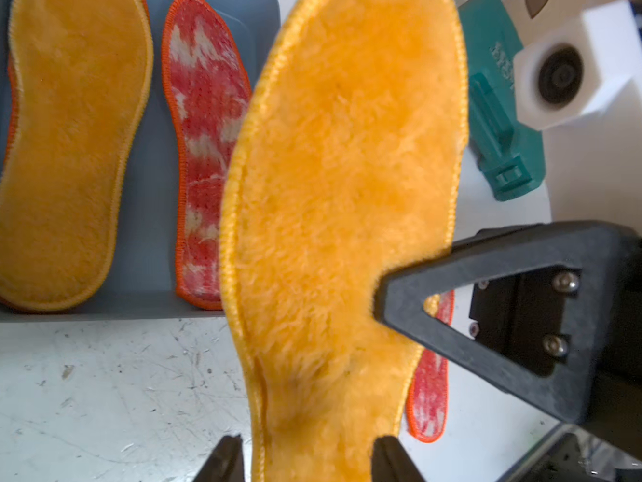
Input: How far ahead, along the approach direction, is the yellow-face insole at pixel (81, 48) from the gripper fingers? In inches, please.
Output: Roughly 7.6 in.
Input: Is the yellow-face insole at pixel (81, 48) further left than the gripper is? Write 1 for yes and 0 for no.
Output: 1
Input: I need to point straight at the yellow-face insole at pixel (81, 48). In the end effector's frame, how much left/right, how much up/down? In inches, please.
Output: 6.0 in to the left / 4.5 in up.
